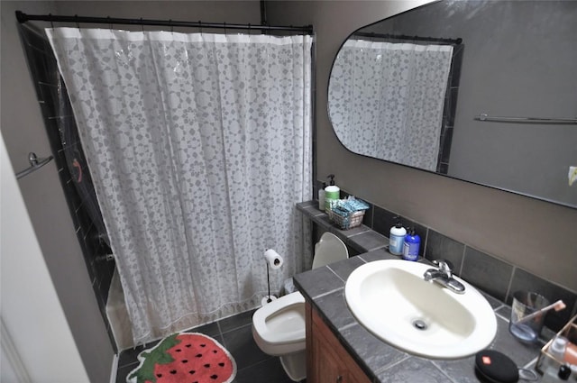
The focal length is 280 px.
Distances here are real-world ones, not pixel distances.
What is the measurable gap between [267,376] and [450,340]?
1.19 meters

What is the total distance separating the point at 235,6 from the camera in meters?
2.35

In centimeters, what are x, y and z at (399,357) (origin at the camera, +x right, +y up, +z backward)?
(33, -49, -83)

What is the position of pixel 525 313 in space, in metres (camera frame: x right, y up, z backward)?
(0.74, -0.38, -0.88)

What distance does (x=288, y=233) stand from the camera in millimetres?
2193

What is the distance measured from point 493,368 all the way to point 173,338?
1.94 m

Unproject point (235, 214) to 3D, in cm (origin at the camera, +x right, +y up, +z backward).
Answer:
(-36, -16, -195)

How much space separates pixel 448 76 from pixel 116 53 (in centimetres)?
157

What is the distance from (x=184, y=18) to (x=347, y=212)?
2003mm

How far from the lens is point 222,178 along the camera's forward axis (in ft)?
6.06

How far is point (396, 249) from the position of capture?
53.3 inches

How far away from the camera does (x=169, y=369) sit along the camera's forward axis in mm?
1773

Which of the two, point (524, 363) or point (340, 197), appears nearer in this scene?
point (524, 363)

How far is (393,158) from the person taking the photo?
1420 mm

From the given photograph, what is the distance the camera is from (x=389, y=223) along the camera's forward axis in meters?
1.50

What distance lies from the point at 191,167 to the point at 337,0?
1.29 meters

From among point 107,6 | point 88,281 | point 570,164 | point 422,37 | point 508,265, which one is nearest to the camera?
point 570,164

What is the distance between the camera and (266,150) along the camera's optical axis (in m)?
1.91

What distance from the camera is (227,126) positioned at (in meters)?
1.76

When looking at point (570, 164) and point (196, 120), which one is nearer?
point (570, 164)

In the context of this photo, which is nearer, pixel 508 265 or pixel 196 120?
pixel 508 265

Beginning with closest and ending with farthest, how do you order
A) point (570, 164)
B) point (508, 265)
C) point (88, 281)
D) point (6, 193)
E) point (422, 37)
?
point (6, 193), point (570, 164), point (508, 265), point (422, 37), point (88, 281)

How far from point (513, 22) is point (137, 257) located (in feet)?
6.91
